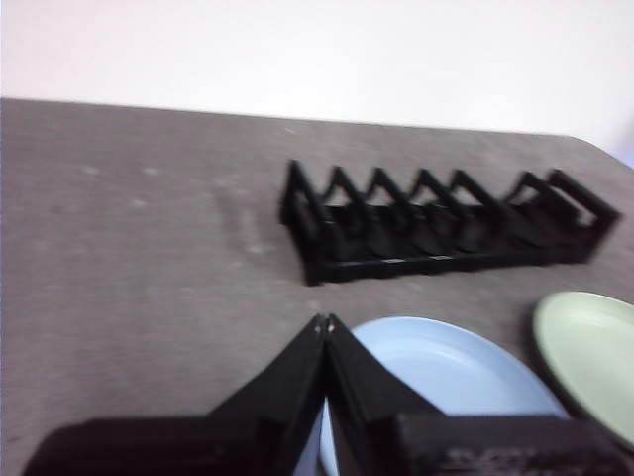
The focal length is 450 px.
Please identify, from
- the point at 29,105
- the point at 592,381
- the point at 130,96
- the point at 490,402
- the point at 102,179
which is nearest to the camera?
the point at 490,402

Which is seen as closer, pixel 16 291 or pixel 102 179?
pixel 16 291

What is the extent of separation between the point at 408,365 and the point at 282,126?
0.478m

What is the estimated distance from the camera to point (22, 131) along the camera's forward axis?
0.544 m

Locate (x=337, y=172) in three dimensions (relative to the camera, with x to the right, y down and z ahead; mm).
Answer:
(14, -73, 491)

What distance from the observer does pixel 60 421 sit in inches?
11.19

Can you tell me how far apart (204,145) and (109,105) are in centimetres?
16.1

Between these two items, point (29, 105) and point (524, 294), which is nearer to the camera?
point (524, 294)

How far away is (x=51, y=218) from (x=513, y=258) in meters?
0.500

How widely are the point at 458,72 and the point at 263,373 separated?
0.856 m

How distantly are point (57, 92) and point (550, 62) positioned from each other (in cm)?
87.2

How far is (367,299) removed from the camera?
0.441 meters

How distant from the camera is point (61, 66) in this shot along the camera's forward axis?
607mm

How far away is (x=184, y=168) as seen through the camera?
1.846 feet

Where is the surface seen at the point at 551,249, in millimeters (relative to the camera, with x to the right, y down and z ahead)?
(279, 13, 556)

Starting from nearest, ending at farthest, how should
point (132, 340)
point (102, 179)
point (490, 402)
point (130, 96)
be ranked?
point (132, 340), point (490, 402), point (102, 179), point (130, 96)

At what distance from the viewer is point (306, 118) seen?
0.786 m

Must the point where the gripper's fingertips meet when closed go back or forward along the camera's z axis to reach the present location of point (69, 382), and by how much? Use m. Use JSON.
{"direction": "forward", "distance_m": 0.173}

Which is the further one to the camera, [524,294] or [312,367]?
[524,294]

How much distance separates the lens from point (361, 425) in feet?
0.253

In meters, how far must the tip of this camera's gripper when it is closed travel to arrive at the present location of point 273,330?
0.260

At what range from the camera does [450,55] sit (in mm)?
807

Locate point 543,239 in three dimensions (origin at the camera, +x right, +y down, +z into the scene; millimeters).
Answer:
(276, 1, 570)

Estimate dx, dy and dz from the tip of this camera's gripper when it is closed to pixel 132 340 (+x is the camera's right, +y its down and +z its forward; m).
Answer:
(-0.146, 0.051, 0.211)

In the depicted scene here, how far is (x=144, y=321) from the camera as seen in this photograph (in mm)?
361

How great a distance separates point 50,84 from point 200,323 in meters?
0.460

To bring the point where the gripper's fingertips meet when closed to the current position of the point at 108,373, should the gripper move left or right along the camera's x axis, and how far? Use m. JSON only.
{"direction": "left", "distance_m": 0.152}
